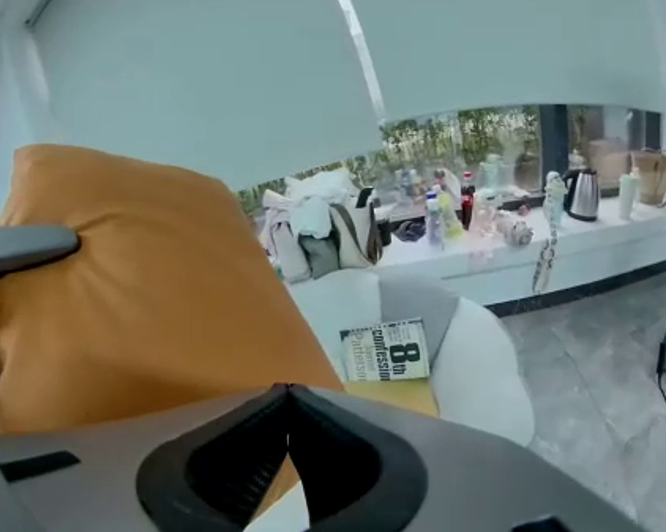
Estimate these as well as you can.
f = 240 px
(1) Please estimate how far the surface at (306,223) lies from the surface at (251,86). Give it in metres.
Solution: The distance is about 0.608m.
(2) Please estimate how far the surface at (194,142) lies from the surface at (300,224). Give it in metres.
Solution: The distance is about 0.639m.
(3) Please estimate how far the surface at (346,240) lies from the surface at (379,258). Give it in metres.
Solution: The distance is about 0.158m.
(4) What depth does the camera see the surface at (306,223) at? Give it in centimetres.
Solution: Maybe 86.4cm.
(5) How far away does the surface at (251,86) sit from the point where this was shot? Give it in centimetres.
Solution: Depth: 78.1cm.
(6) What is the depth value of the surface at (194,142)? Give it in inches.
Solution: It's about 35.1in away.
